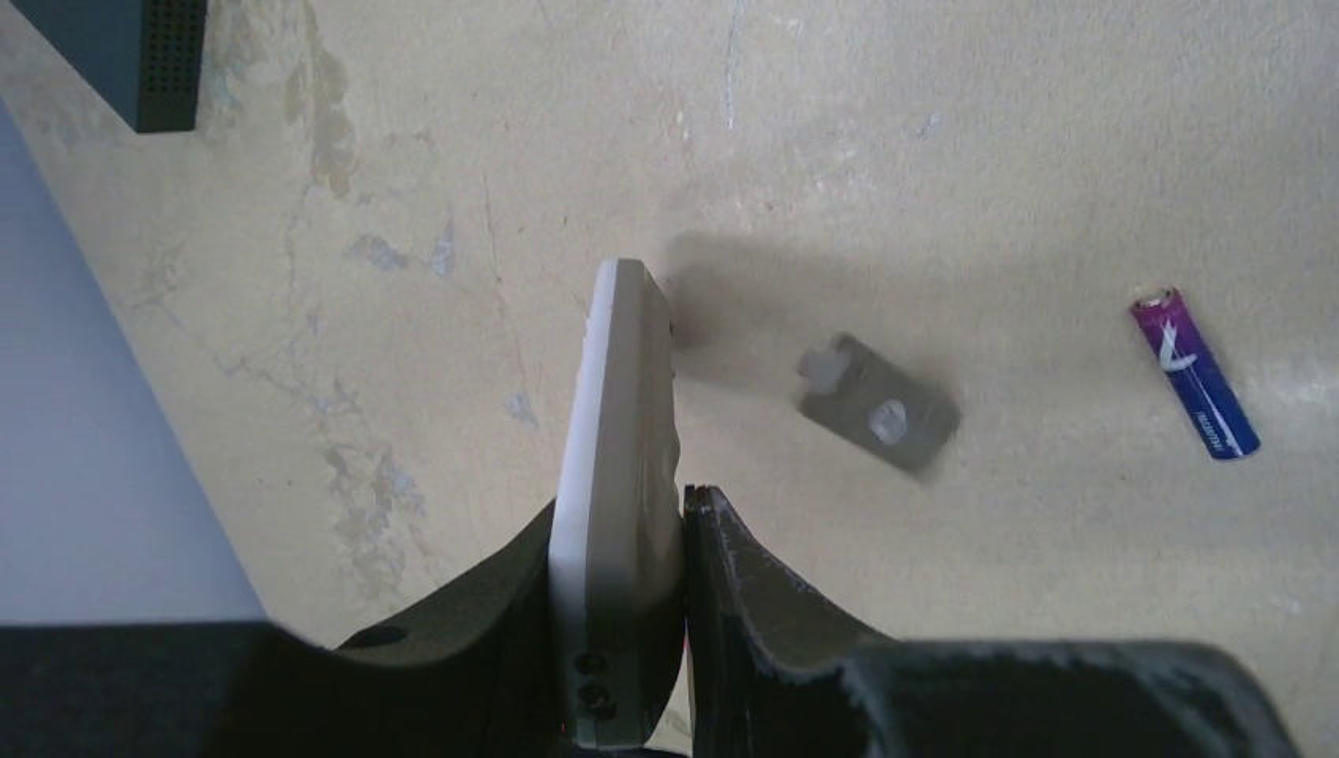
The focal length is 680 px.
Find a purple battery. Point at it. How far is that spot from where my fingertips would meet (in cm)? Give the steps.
Where the fingertips would meet: pixel (643, 496), depth ≈ 14.8 cm
Purple battery: pixel (1188, 363), depth ≈ 15.7 cm
Forward = object depth - fingertip depth = 15.7 - 14.8 = 0.9 cm
Right of the fingertips ≈ 12.7 cm
Down from the fingertips ≈ -2.9 cm
Total distance = sqrt(forward^2 + right^2 + down^2) = sqrt(0.9^2 + 12.7^2 + (-2.9)^2) = 13.1 cm
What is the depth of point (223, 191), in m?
0.336
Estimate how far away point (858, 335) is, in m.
0.203
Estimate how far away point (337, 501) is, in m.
0.388
